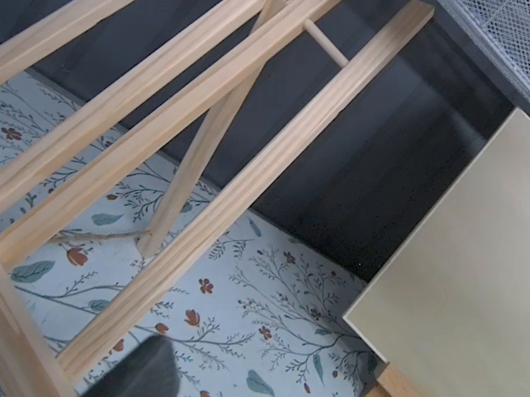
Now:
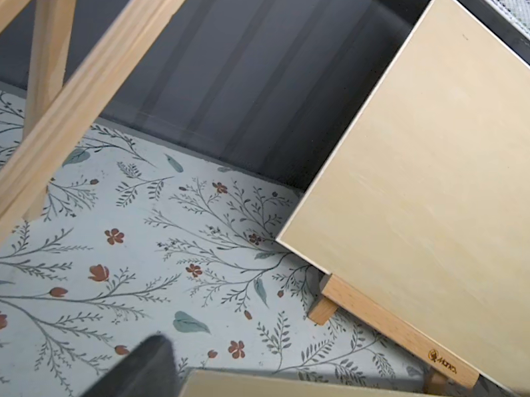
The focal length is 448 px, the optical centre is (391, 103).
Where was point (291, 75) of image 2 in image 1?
[366, 163]
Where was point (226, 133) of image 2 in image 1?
[299, 206]
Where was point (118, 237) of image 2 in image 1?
[208, 287]
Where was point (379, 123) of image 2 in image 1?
[451, 221]
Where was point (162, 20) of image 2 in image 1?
[334, 114]
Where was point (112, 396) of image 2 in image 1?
on the gripper
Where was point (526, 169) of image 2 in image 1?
out of view
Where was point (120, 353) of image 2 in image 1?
out of view
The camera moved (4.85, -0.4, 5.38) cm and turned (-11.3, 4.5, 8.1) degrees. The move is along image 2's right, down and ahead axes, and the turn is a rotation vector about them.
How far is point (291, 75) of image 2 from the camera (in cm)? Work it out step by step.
In image 1: (366, 163)
Lens distortion: small
With the camera's turn undone = (366, 163) rotated by (11.3, -4.5, -8.1) degrees = (333, 80)
Shift in x = 333 - 291 = 42 px
Pixels from centre = 333 - 391 = -58 px
Depth = (focal length * move right - pixels from centre * move ahead) / shift = (448 * 4.85 - (-58) * 5.38) / 42 = (2172.8 - (-312.04)) / 42 = 2484.84 / 42 = 59.2 cm
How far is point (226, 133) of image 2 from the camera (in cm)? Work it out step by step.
In image 1: (299, 206)
Lens distortion: small, but non-square pixels can throw off triangulation
Depth ≈ 59.4 cm
